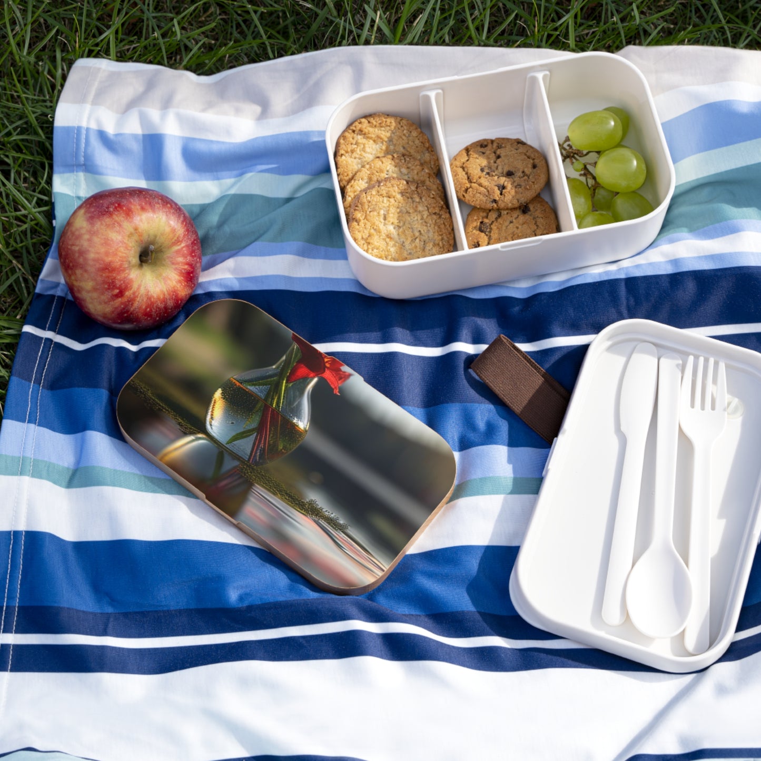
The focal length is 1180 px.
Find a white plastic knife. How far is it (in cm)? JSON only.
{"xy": [629, 473], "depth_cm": 61.8}
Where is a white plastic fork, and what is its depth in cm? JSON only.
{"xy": [702, 438], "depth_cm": 62.1}
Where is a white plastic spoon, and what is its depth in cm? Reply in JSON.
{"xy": [660, 556], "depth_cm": 60.1}
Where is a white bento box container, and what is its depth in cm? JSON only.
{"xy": [538, 126], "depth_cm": 67.8}
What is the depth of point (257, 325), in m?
0.669
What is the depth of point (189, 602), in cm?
62.8
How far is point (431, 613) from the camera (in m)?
0.624
